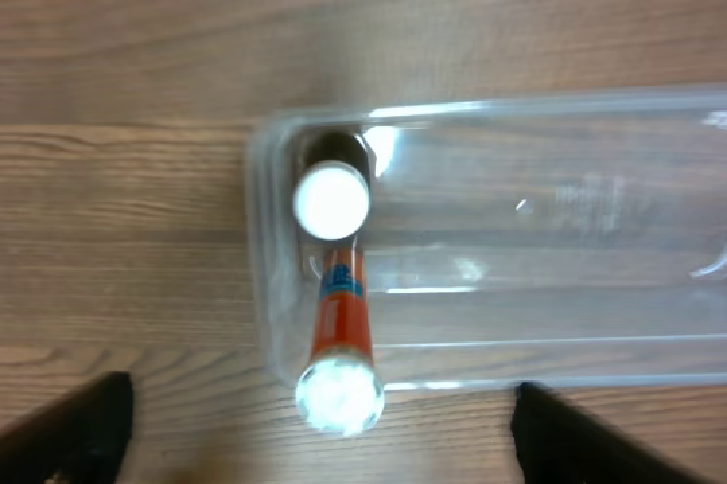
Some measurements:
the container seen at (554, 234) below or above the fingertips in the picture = above
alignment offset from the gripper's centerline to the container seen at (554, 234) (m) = right by 0.152; down by 0.048
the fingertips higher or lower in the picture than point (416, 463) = higher
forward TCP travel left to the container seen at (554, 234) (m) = 0.189
